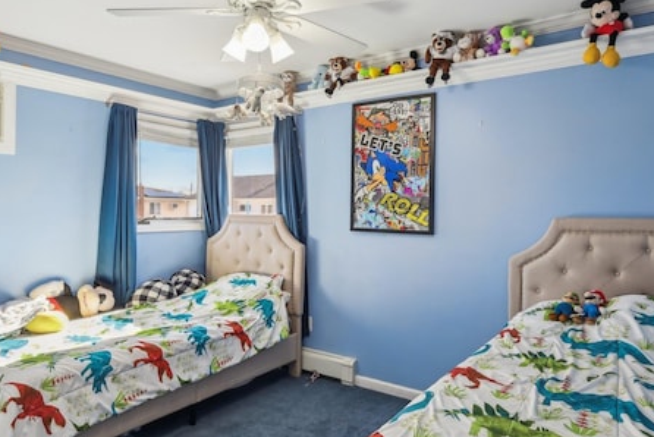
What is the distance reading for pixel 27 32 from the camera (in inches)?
114

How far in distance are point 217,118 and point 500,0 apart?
2824 millimetres

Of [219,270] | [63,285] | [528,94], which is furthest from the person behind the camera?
[219,270]

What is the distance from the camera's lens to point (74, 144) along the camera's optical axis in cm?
337

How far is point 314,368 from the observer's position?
367 cm

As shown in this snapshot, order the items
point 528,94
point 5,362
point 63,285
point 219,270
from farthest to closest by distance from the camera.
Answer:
point 219,270, point 63,285, point 528,94, point 5,362

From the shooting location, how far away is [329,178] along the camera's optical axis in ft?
11.9

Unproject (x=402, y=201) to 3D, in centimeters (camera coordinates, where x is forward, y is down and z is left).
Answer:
(320, -13, -56)

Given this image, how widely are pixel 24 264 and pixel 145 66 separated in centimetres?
176

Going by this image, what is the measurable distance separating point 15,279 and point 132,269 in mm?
779

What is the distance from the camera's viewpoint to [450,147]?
3.00 meters

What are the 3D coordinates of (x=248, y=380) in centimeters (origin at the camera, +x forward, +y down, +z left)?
(330, 121, 58)

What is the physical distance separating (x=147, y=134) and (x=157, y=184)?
1.53ft

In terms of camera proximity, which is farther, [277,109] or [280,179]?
[280,179]

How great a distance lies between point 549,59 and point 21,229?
366cm

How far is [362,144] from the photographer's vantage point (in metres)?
3.38

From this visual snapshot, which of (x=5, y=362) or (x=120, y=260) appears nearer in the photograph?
(x=5, y=362)

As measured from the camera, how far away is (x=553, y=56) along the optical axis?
2570 mm

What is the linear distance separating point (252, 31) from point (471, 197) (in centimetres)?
175

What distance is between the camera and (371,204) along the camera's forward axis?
3.35m

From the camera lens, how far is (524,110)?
272cm

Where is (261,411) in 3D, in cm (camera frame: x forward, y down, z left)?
(304, 132, 44)

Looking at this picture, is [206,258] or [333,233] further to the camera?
[206,258]
